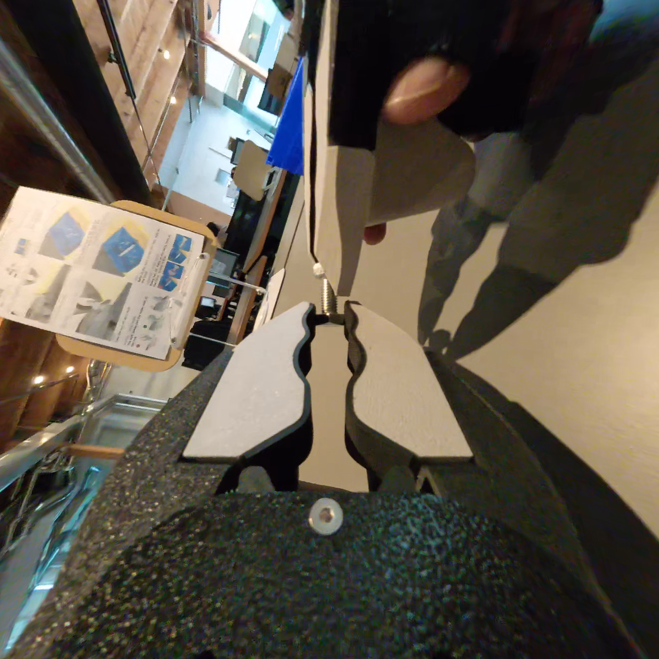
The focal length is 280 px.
> From the camera, how far is the surface at (53, 383)?
1) 132.8 cm 2) 475.1 cm 3) 251.2 cm 4) 70.2 cm
2
> Which is the more distant of the surface at (441, 291) and the surface at (523, 27)?
1) the surface at (523, 27) 2) the surface at (441, 291)
2
> Is the surface at (126, 280) more distant from the camera than 80 cm?
1) No 2) Yes
1
> Which is nearer to the camera, would you say: the surface at (121, 152) or the surface at (594, 556)?
1) the surface at (121, 152) 2) the surface at (594, 556)
2
> depth of the surface at (449, 64)
1) 1.6 cm 2) 3.4 cm 3) 7.3 cm
3
